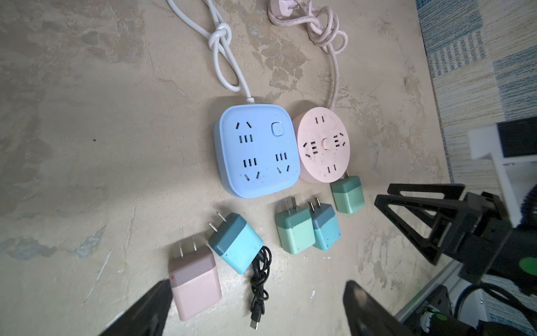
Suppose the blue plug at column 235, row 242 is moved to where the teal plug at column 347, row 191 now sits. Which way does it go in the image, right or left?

right

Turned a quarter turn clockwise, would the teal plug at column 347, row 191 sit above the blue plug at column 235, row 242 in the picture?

no

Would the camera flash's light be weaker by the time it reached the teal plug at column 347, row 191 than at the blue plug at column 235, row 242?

yes

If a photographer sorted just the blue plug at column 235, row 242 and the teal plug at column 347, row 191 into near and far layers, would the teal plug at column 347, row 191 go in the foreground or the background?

the background

